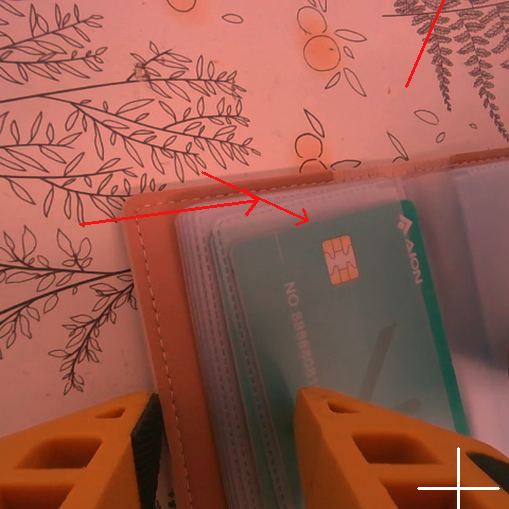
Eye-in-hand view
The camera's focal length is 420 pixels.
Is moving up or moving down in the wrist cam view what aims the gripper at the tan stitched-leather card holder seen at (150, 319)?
Shift up, then it points at the tan stitched-leather card holder seen at (150, 319).

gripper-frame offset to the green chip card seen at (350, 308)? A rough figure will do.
31 mm to the right, 15 mm up and 19 mm forward to get there.

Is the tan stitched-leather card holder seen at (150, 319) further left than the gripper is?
Yes.

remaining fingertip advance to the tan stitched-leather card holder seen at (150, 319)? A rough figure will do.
Close to 12 mm.

